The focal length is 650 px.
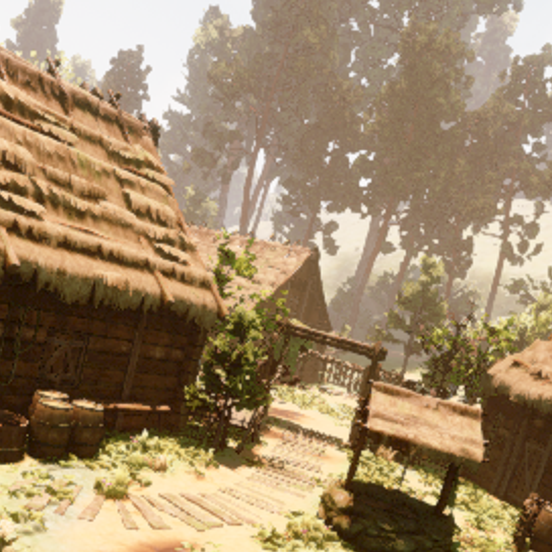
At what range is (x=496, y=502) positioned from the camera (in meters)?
18.7

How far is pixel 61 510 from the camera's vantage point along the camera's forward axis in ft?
30.9

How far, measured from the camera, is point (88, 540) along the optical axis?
8.65 m

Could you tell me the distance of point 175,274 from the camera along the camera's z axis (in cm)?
1646

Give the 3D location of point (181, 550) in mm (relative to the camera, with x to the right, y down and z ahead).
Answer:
(-1429, 4134, 9101)

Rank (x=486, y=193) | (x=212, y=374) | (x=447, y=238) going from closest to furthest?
(x=212, y=374) < (x=486, y=193) < (x=447, y=238)

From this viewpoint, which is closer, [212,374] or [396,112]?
[212,374]

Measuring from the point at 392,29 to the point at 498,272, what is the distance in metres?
33.2

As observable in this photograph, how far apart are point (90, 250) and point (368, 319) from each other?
64473 mm

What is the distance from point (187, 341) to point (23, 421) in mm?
5848

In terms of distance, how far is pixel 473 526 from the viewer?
14750 millimetres

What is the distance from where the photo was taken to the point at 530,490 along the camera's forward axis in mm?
18991

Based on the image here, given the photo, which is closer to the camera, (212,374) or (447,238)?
(212,374)

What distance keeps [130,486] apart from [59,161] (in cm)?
768

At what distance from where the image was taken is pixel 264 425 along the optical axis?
21717 millimetres

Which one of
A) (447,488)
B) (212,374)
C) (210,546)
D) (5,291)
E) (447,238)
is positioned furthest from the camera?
(447,238)

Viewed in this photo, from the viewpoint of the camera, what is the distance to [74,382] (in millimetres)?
14351

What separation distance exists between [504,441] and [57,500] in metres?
15.7

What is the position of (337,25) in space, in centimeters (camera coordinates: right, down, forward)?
(730, -2901, 8773)

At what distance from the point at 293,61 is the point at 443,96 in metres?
15.0

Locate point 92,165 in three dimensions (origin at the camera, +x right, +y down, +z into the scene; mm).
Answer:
(-4358, -2430, 16124)

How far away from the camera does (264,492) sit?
44.4 ft
